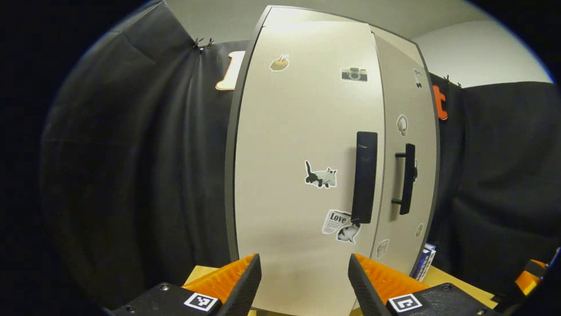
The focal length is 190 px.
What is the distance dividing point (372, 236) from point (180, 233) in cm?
79.4

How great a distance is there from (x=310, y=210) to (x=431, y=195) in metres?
0.332

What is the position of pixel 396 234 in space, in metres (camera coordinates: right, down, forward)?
(0.231, 0.172, 0.281)

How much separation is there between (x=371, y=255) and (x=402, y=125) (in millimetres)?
285

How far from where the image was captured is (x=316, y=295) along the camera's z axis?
0.263 metres

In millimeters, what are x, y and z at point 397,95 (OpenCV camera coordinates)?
(220, -148, 286)

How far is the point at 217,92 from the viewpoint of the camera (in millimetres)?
840

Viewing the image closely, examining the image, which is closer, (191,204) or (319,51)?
(319,51)

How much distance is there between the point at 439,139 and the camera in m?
0.348

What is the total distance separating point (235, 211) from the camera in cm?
30.0

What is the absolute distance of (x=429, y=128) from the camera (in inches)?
13.24

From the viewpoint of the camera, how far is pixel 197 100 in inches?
32.62

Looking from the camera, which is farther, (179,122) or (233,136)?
(179,122)

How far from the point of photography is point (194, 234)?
741mm

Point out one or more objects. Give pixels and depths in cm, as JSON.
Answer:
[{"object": "pale shoe cabinet", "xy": [295, 140], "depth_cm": 30.1}]

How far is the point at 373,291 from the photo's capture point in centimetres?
6.6

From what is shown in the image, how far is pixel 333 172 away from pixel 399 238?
227 millimetres
